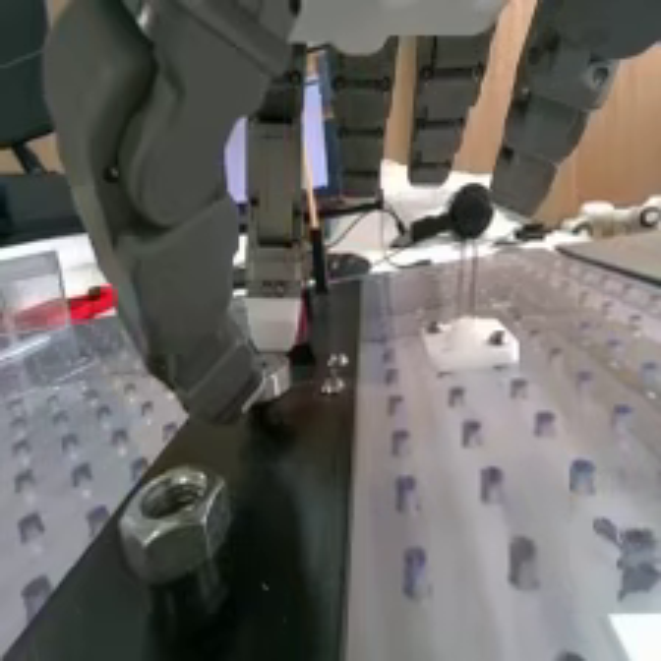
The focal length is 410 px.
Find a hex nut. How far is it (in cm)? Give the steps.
Position in the image: (178, 520)
Edge pixels: (154, 479), (197, 563)
Apparent span = sqrt((197 - 154)**2 + (563 - 479)**2) = 94 px
True span ~ 1.9 cm
Distance = focal length * true span / apparent span = 410 * 1.9 / 94 = 8.3 cm
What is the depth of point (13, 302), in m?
0.360
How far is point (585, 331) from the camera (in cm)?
19.7
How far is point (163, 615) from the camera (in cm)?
8.1
